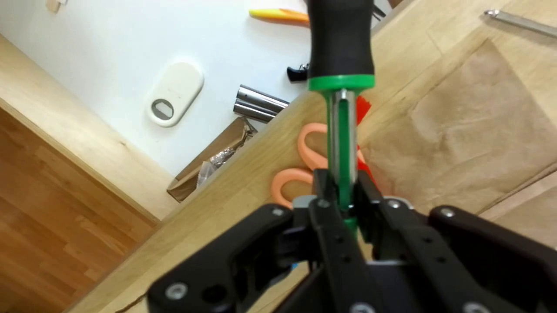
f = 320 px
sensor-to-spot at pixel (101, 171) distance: 39.4 centimeters
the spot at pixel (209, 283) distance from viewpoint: 8.6 centimeters
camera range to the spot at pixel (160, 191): 46.1 centimeters
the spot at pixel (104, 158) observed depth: 41.3 centimeters
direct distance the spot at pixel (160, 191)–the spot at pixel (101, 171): 8.8 centimeters
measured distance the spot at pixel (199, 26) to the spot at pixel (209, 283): 39.0 centimeters
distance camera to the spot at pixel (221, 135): 46.6 centimeters
